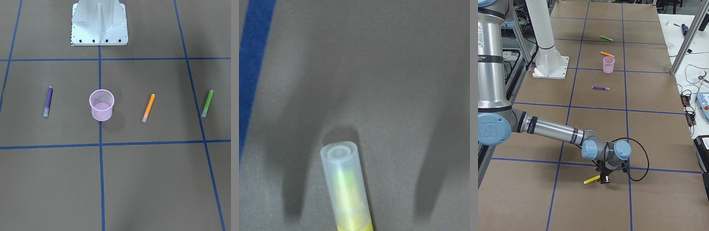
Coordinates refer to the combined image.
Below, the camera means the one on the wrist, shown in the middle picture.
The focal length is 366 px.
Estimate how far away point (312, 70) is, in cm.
14.9
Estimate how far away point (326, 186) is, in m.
0.166
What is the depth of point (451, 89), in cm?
15.2
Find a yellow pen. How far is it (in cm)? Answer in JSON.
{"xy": [350, 210], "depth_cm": 15.5}
